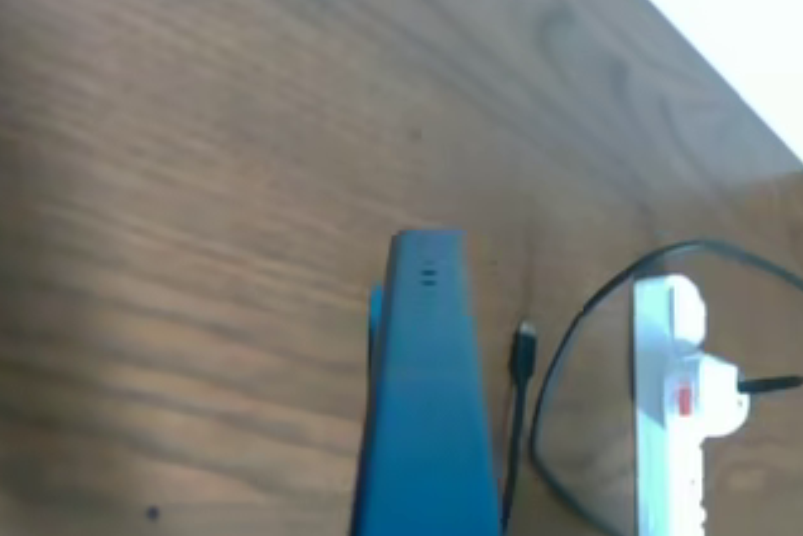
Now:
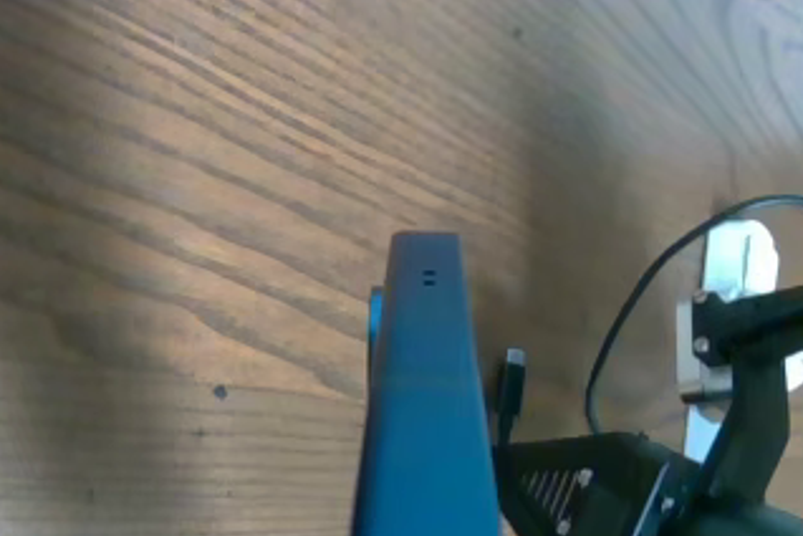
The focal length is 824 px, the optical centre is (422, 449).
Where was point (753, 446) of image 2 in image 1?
moved
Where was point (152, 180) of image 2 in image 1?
[68, 325]
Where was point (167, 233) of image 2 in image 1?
[88, 372]
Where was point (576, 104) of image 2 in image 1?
[484, 192]
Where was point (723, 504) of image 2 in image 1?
moved
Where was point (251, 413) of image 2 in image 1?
[187, 529]
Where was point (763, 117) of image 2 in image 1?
[674, 175]
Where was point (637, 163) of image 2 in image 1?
[552, 236]
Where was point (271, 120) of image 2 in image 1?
[180, 252]
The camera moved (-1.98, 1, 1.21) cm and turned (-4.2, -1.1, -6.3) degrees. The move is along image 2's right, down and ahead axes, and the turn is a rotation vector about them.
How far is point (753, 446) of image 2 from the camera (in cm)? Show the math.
Same point in image 1: it moved, so can't triangulate
Depth ≈ 28.7 cm
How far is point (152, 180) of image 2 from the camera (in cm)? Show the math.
Same point in image 1: (68, 325)
Lens distortion: small
Without the rotation = (68, 325) rotated by (4.2, 1.1, 6.3) degrees = (100, 226)
Parallax in x = 100 - 152 = -52 px
Pixels from centre = 100 - 422 = -322 px
Depth = (focal length * move right - pixels from centre * move ahead) / parallax = (824 * (-1.98) - (-322) * 1.21) / (-52) = (-1631.52 - (-389.62)) / (-52) = -1241.9 / (-52) = 23.9 cm
